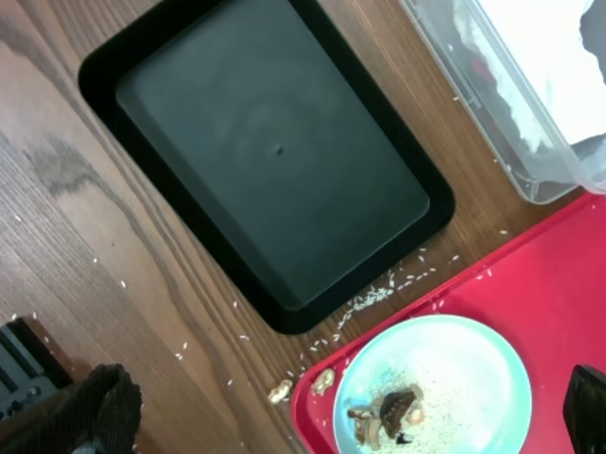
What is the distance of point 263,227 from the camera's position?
408 mm

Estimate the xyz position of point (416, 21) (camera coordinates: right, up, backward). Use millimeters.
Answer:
(100, 182, -386)

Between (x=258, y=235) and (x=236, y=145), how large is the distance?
82 mm

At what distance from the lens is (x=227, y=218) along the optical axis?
40.8cm

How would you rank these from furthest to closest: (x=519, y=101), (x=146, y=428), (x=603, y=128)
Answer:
(x=146, y=428)
(x=603, y=128)
(x=519, y=101)

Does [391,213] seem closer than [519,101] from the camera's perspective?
No

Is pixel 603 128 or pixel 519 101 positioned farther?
pixel 603 128

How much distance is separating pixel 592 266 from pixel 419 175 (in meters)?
0.195

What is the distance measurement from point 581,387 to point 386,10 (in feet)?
1.241

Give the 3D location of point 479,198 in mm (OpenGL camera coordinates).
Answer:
(164, 26, -401)

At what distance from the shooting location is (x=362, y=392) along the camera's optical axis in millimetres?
411

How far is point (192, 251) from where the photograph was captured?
0.411 m

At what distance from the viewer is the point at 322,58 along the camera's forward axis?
0.394m

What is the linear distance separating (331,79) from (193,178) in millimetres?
149

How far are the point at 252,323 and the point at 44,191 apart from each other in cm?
21.2

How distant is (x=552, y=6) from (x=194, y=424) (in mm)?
489

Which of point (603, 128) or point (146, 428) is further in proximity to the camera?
point (146, 428)

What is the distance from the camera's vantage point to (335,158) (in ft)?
1.315

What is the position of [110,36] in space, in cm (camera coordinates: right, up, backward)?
(-16.1, 16.1, -39.6)

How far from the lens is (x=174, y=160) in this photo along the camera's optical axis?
0.405 m

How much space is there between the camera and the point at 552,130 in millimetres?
293

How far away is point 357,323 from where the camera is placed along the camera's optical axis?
1.357ft

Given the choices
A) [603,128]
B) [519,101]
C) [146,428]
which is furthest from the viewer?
[146,428]
